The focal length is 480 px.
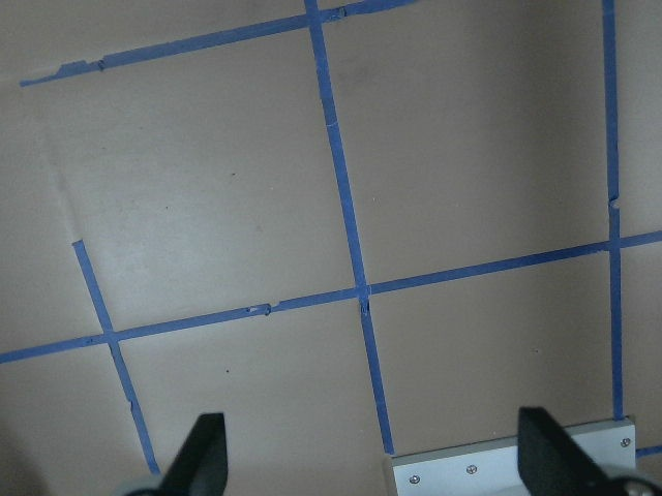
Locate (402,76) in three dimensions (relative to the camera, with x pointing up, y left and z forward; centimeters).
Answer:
(14.3, -5.8, 40.1)

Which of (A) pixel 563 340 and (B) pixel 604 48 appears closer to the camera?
(B) pixel 604 48

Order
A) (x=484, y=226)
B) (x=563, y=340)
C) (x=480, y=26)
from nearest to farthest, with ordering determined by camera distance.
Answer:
(x=480, y=26)
(x=484, y=226)
(x=563, y=340)

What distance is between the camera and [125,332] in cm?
46.2

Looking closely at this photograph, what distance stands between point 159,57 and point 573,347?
46.4 centimetres

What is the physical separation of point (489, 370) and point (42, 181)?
0.453 metres

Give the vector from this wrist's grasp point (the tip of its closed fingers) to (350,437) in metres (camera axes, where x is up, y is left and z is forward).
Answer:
(-0.139, -0.006, 0.340)

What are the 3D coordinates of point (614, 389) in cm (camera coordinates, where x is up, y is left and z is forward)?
(-14.4, -28.7, 48.8)

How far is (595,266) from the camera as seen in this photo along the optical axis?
45.1 cm

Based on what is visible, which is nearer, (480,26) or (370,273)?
(480,26)

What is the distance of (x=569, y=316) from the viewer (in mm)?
465

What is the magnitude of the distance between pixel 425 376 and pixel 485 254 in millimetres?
136

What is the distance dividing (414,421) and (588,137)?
0.317 m

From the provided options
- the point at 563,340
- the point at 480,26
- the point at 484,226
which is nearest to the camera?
the point at 480,26

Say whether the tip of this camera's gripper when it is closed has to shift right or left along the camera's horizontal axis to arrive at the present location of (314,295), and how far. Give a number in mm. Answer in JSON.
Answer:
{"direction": "left", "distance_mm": 29}

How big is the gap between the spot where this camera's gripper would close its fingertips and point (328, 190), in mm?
289

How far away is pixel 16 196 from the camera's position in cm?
42.4

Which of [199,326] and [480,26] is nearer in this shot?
[480,26]

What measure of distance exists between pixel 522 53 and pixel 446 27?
2.67 inches

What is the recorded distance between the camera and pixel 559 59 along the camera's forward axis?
399 mm

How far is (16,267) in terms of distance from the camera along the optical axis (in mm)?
443

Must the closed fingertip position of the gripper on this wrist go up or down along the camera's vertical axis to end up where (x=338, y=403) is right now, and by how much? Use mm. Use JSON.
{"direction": "down", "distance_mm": 100}

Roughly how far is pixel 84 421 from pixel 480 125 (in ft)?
1.574

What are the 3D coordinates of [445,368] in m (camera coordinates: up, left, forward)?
(-0.120, -0.111, 0.479)

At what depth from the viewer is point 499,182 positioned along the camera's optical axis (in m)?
0.427

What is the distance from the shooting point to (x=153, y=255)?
0.441m

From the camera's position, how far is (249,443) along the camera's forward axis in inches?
19.69
